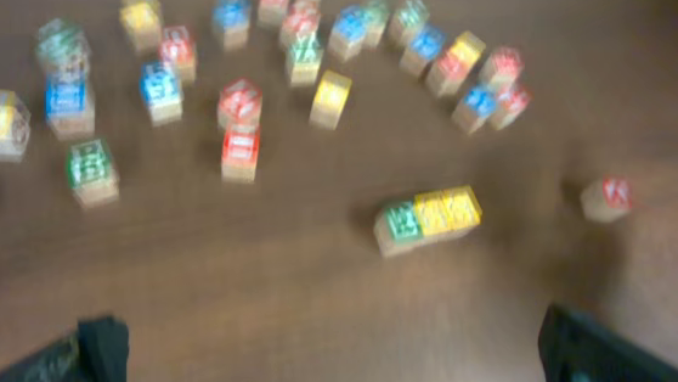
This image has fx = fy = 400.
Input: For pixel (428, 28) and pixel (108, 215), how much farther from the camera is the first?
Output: 0.216 m
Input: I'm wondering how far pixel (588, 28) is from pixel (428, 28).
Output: 0.280 m
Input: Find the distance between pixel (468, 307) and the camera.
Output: 0.357 m
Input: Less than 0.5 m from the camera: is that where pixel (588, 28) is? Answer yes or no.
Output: No
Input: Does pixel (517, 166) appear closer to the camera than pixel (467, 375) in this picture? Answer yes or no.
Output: No
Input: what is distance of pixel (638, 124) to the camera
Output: 0.535 m
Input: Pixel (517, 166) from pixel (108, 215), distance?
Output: 0.419 m
